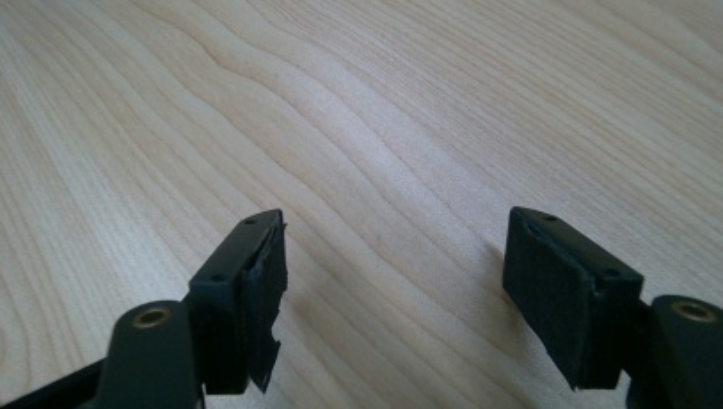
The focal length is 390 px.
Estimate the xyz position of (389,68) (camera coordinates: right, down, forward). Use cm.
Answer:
(1.1, -5.0, 14.3)

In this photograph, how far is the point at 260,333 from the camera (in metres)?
0.07

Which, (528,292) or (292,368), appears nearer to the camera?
(528,292)

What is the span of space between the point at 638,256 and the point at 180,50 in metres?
0.18

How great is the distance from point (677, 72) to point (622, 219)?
0.202ft

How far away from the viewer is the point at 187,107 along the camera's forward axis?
0.14 meters

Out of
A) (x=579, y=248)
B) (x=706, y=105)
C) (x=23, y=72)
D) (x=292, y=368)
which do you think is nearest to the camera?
(x=579, y=248)

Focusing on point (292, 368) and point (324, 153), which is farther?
point (324, 153)

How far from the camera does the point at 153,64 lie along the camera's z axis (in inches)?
6.08

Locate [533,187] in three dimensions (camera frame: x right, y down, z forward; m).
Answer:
(0.053, -0.005, 0.119)

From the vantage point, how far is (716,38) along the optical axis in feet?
0.44

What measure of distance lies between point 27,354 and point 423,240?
11.9 centimetres

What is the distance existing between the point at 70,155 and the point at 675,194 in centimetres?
20.2

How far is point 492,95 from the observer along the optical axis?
0.13 m

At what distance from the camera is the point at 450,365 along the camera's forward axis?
10.1 cm

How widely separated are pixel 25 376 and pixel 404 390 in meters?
0.11

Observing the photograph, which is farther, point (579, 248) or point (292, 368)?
point (292, 368)

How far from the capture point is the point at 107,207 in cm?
12.9

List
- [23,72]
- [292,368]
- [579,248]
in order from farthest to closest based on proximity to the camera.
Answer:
[23,72], [292,368], [579,248]

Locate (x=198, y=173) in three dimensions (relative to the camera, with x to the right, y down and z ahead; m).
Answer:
(-0.056, -0.011, 0.132)

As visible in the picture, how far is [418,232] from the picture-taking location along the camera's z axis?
11.7cm

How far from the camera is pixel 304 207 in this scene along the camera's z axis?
124 mm

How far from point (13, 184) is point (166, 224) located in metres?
0.06
